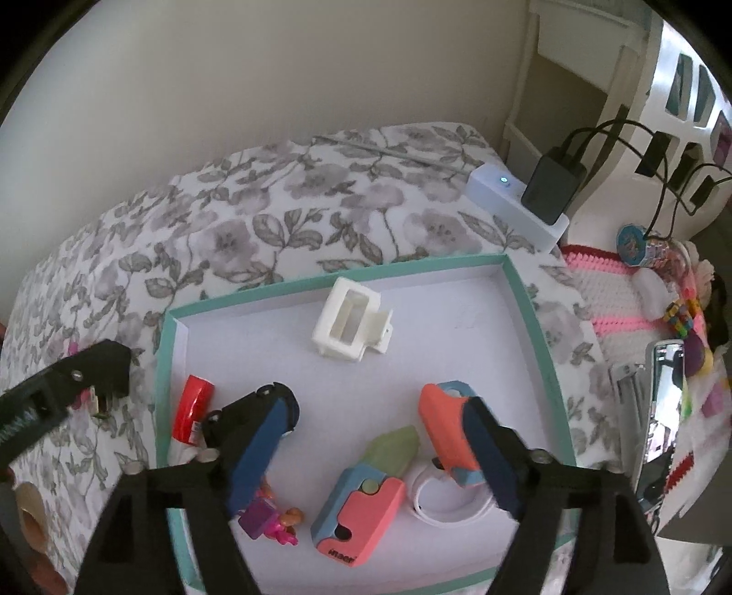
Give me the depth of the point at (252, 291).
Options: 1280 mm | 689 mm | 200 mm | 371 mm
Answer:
200 mm
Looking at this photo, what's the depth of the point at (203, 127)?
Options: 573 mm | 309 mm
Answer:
309 mm
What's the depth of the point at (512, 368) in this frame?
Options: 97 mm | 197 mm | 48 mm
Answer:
197 mm
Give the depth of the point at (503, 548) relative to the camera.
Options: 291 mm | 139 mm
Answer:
139 mm
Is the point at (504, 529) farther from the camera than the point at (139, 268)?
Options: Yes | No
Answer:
No
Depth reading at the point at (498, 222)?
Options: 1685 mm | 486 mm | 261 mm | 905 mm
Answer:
261 mm
